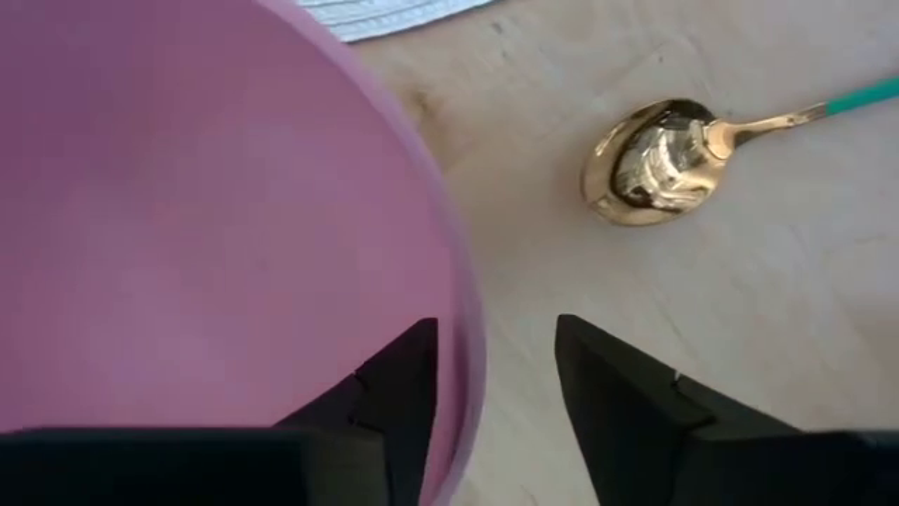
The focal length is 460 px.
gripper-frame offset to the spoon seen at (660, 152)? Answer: Right by 0.054 meters, up by 0.036 meters and forward by 0.046 meters
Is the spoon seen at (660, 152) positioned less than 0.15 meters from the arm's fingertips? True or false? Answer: True
